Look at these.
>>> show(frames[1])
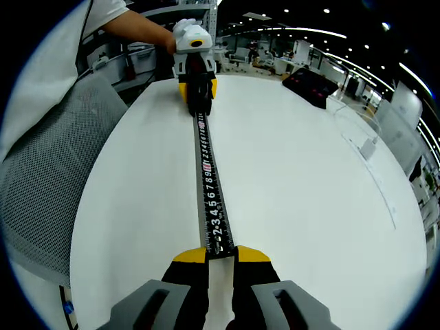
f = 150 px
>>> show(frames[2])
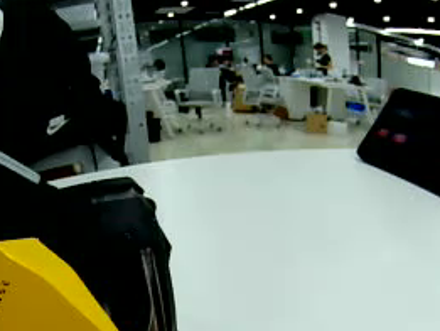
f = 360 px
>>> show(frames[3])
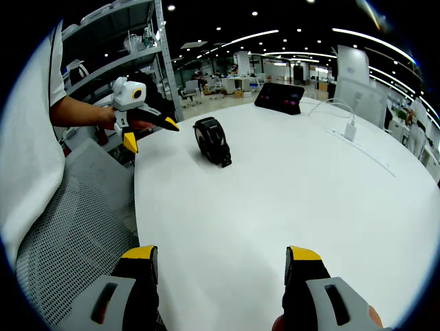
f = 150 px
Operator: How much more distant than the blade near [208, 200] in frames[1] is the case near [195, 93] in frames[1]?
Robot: 3.7 inches
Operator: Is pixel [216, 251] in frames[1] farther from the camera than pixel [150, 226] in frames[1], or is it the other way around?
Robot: Pixel [150, 226] in frames[1]
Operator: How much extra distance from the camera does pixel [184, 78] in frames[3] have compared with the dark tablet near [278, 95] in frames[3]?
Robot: 158.9 inches
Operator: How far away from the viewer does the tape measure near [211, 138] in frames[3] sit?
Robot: 10.8 inches
